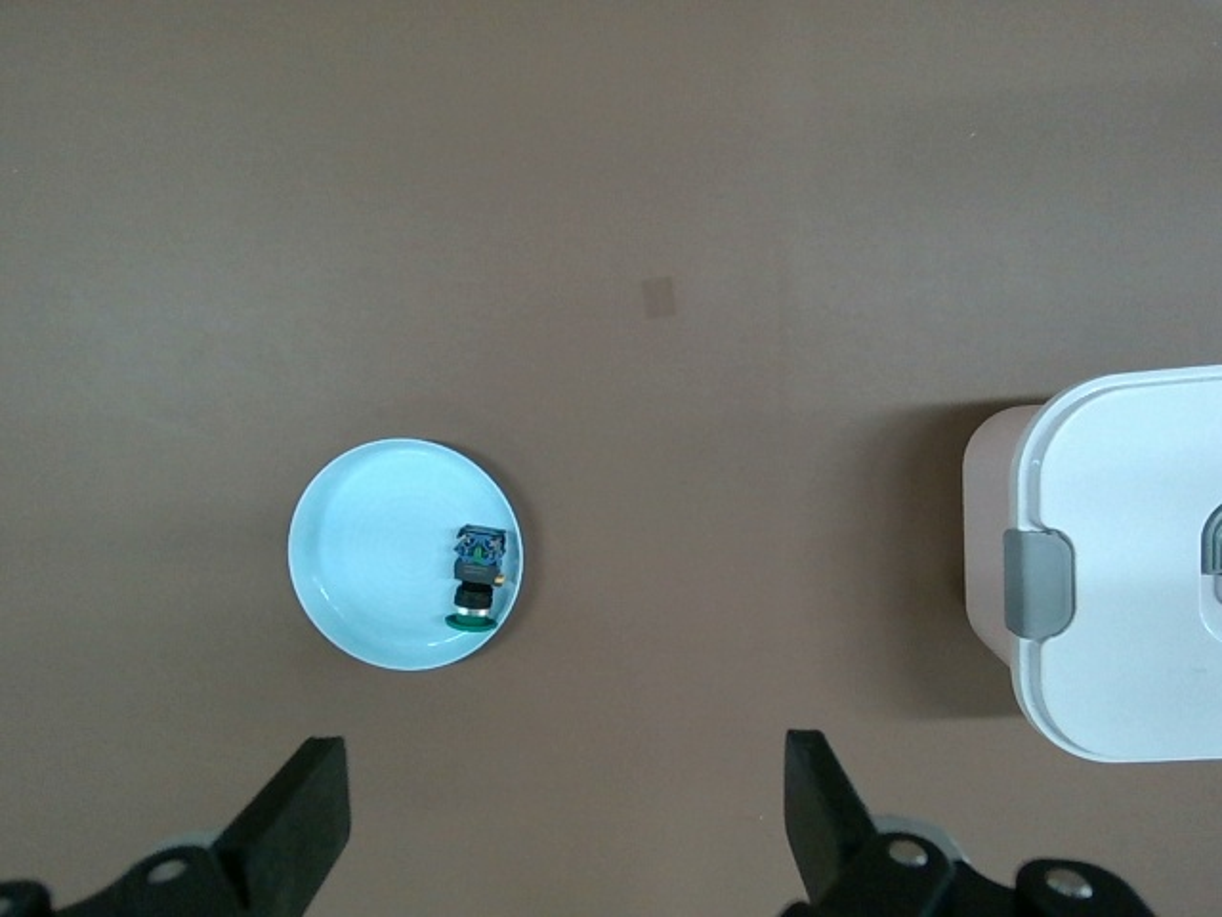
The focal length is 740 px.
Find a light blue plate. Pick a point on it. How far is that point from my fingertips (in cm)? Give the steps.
Where the fingertips would meet: at (570, 746), depth ≈ 16.4 cm
Light blue plate: at (379, 516), depth ≈ 59.2 cm
Ahead = object depth - fingertip depth = 59.2 - 16.4 = 42.8 cm
Right of the fingertips ≈ -18.0 cm
Down from the fingertips ≈ -2.2 cm
Distance = √(ahead² + right² + down²) = √(42.8² + (-18.0)² + (-2.2)²) = 46.5 cm
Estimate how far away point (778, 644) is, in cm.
59.8
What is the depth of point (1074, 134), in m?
0.550
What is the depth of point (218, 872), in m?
0.103
